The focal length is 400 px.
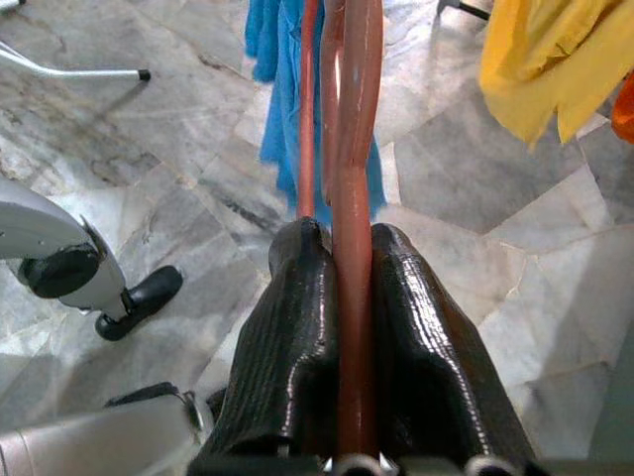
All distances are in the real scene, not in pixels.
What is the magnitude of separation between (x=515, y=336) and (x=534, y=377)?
80 millimetres

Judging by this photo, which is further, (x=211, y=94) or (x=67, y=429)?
(x=211, y=94)

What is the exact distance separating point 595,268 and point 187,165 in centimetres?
91.6

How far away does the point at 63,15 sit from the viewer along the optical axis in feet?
3.554

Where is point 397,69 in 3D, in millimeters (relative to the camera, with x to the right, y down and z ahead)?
(208, -418, 1010)

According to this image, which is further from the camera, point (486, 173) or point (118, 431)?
point (486, 173)

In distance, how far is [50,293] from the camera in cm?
47.2

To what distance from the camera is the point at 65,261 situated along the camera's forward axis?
46.4 cm

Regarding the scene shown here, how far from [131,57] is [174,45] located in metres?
0.115

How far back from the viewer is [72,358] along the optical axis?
0.768 m

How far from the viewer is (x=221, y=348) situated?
2.526 feet

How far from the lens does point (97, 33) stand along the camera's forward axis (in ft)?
3.478

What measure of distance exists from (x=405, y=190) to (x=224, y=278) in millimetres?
436

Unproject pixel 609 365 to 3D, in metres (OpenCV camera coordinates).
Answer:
(0.571, 0.251, 0.775)

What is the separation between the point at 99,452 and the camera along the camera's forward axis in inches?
12.19

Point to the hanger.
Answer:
(353,199)

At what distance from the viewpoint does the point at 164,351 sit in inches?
30.33

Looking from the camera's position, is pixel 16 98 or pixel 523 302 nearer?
pixel 523 302
